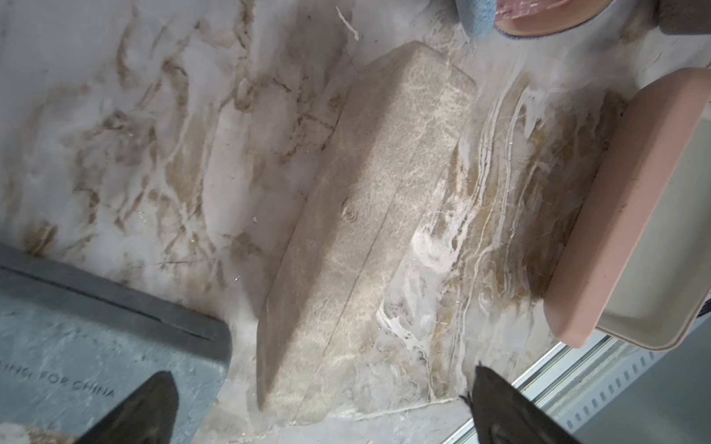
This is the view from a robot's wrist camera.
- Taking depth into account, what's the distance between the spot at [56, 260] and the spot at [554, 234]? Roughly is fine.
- It's about 33 cm.
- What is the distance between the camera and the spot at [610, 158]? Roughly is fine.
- Around 22 cm.
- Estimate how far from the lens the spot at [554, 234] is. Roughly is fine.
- The spot at [554, 234] sits about 26 cm away.
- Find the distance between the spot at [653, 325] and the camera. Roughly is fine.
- Around 25 cm.
